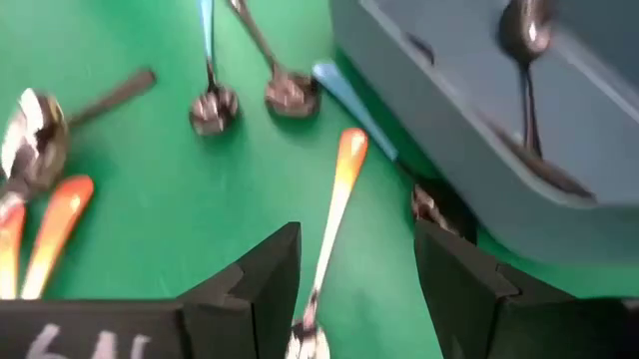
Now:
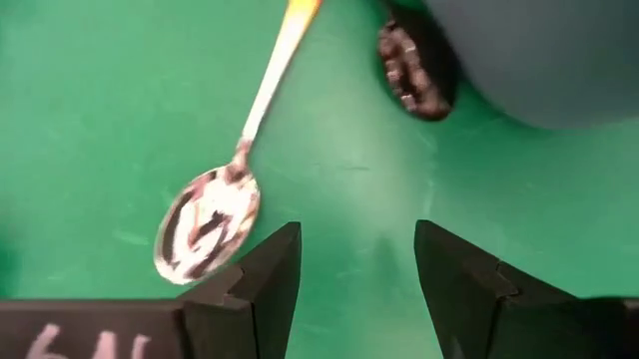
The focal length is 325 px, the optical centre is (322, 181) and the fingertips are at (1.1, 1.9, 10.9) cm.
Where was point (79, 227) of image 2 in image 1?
out of view
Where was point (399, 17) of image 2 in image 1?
[423, 186]
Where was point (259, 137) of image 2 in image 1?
[323, 287]
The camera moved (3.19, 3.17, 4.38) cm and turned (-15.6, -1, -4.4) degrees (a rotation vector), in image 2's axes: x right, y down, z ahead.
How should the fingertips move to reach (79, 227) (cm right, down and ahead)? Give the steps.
Match in image 1: out of view, so can't triangulate
Depth: about 15.0 cm
Right of the camera: about -11.4 cm
Down from the camera: about 2.2 cm
Offset = (right, down, depth) - fingertips = (-11.4, 2.2, 15.0) - (1.1, 1.9, 10.9) = (-12.5, 0.3, 4.1) cm
If I closed now, would that point be between the fingertips? no
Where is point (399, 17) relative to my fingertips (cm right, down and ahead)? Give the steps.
Match in image 1: (423, 186)
Lens distortion: small
Corrected for the turn = (423, 186) rotated by (15.6, 1, 4.4) degrees = (435, 104)
Shift in y = 104 - 17 = 87 px
Pixels from centre = 104 - 181 = -77 px
Depth = (focal length * move down - pixels from centre * move ahead) / shift = (325 * 3.17 - (-77) * 4.38) / 87 = (1030.25 - (-337.26)) / 87 = 1367.51 / 87 = 15.7 cm
Right of the camera = (x - centre x) * depth / focal length = (399 - 322) * 15.7 / 325 = 3.7 cm
Down from the camera = (y - centre y) * depth / focal length = (17 - 181) * 15.7 / 325 = -7.9 cm
Offset = (right, down, depth) - fingertips = (3.7, -7.9, 15.7) - (1.1, 1.9, 10.9) = (2.6, -9.8, 4.8) cm
If I closed now, would that point be between the fingertips? no
